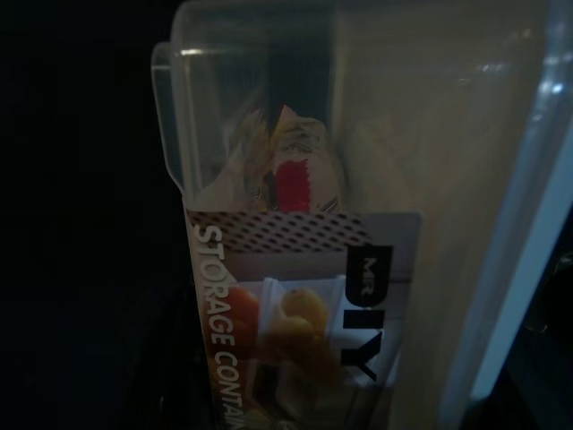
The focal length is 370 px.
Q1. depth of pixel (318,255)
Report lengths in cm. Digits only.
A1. 6.3

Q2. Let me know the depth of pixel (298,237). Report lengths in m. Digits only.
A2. 0.062

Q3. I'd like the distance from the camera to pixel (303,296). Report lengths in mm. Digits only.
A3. 64

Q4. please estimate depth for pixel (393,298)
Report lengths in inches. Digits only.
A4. 2.5

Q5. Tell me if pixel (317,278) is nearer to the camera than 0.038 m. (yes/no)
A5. No

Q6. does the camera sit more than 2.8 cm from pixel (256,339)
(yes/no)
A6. Yes

